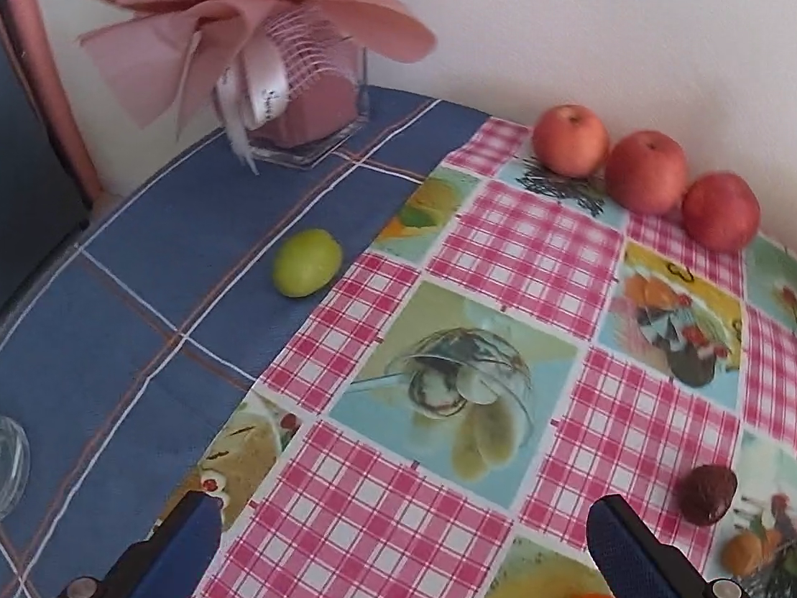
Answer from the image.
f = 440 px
<question>How much is the width of the green fruit at x=310, y=256? Use cm. Just the number.</question>
<answer>4.9</answer>
<question>Is it the green fruit at x=310, y=256 or the dark wrinkled fruit at x=706, y=493 that's farther from the camera?</question>
<answer>green fruit</answer>
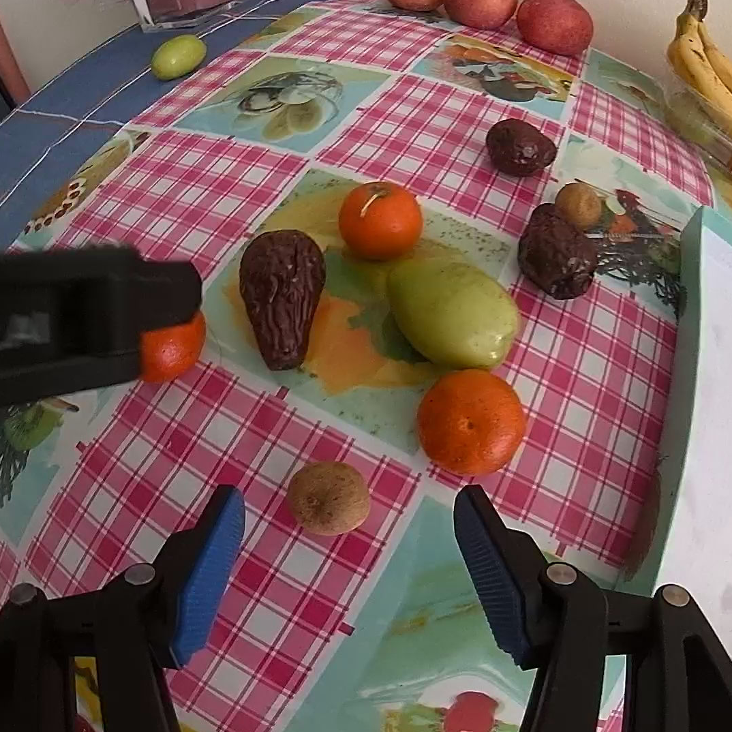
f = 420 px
<question>How much is the width of the small brown fruit at x=326, y=493? Use cm. Just the number.</question>
<answer>2.5</answer>
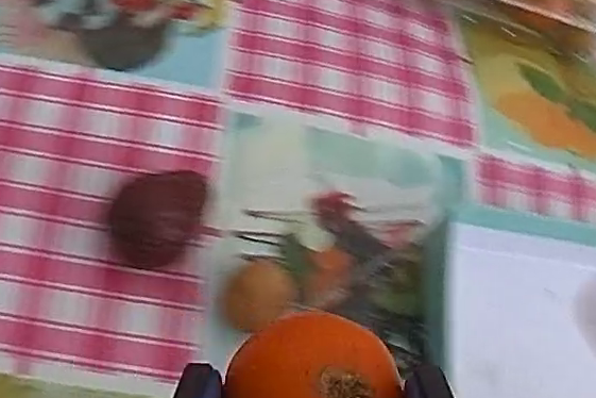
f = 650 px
<question>How much is the width of the dark wrinkled fruit at x=155, y=216? Use cm. Just the number.</question>
<answer>3.4</answer>
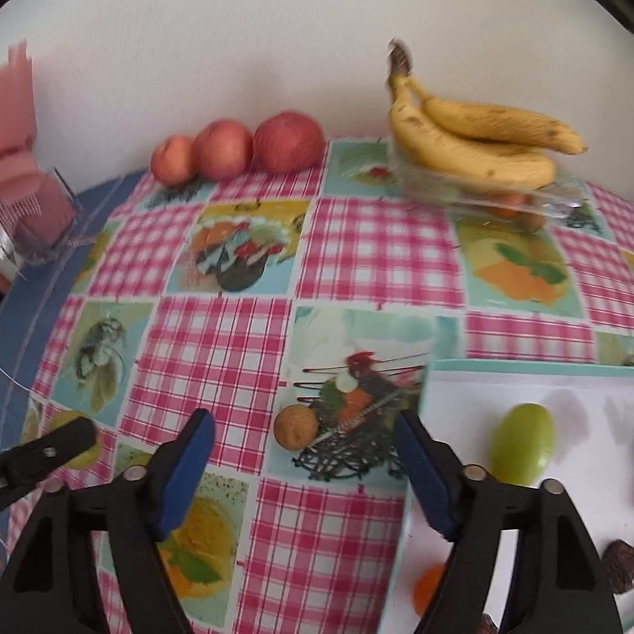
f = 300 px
<question>How much is the width of the small round brown fruit at x=296, y=425? Use cm. Just the number.</question>
<answer>2.6</answer>
